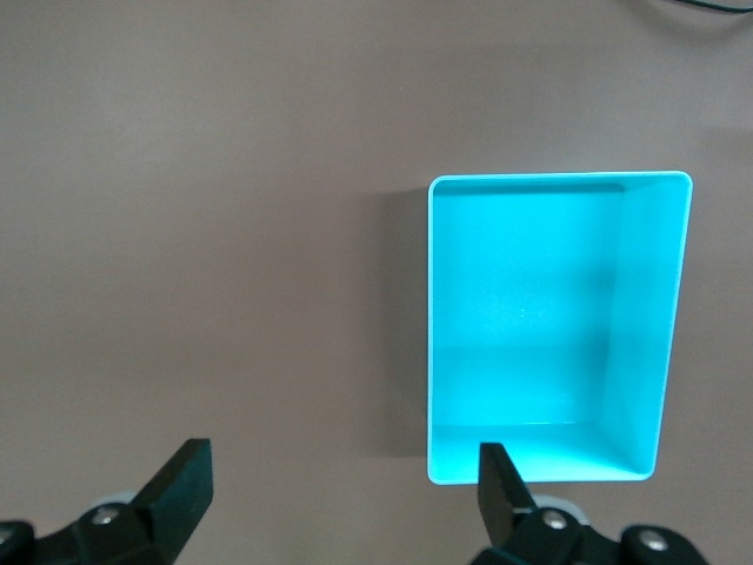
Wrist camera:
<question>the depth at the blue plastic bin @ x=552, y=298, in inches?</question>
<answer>About 21.2 inches</answer>
